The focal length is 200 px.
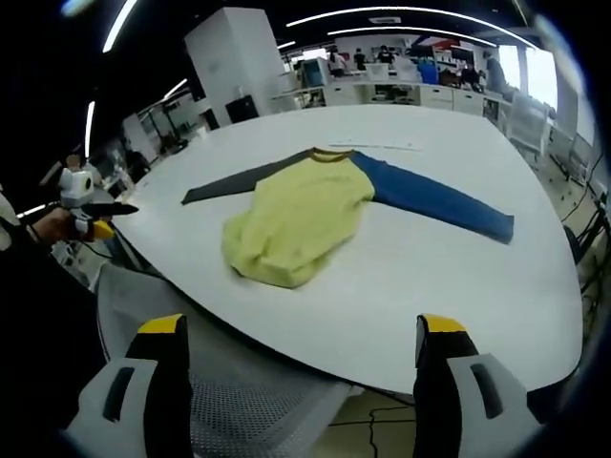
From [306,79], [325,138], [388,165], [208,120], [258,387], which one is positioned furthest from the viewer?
[208,120]

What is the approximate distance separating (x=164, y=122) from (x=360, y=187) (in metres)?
6.839

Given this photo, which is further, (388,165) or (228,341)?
(388,165)

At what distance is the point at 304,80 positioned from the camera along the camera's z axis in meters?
2.131

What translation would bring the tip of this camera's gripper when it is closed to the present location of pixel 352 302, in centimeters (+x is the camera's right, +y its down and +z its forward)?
(5.7, 4.2, 12.4)

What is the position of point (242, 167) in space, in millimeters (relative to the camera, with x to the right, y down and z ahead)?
(-203, -217, 657)

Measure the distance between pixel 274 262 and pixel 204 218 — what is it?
29.5cm

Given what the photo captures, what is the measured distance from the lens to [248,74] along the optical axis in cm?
215.3

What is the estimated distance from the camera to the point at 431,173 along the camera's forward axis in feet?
1.285

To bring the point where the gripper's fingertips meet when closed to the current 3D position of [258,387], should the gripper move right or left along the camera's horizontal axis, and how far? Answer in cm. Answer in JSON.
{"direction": "left", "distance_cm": 6.7}

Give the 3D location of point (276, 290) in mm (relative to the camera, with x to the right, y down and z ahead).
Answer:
(-38, 92, 296)

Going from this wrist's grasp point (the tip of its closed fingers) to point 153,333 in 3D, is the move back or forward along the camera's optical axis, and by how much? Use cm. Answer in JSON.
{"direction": "back", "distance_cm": 5.6}

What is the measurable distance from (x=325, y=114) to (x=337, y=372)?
1.054 metres

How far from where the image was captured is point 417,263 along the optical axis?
0.260m

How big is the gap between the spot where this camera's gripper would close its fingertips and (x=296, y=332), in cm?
14.0

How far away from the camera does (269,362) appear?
9.10 inches

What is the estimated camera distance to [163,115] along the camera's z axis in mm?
4418

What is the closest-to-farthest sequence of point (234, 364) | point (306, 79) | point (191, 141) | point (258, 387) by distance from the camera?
1. point (258, 387)
2. point (234, 364)
3. point (191, 141)
4. point (306, 79)

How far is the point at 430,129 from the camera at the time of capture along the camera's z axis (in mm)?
565

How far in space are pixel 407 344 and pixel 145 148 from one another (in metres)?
6.879

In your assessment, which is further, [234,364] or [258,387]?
[234,364]

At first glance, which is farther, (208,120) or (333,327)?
(208,120)

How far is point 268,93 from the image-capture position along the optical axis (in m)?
2.521

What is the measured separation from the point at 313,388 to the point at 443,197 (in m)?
0.393

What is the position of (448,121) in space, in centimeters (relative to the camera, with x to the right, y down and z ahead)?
(62.3, -46.2, 59.7)

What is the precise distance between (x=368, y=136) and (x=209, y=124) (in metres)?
3.617

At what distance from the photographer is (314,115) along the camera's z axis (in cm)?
92.4
